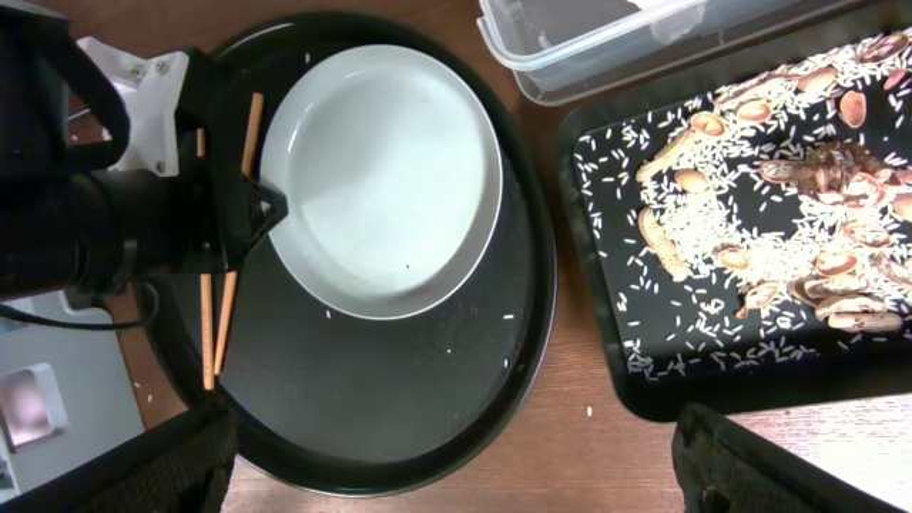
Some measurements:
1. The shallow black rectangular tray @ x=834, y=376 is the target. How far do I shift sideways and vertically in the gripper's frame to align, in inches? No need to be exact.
right 8, down 4
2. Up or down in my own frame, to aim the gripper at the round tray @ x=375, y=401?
down
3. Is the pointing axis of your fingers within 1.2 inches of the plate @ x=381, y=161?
No
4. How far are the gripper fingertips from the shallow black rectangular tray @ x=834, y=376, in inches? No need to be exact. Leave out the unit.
10
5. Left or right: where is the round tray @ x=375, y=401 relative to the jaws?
left
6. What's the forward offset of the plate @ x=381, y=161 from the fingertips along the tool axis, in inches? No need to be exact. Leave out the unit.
10
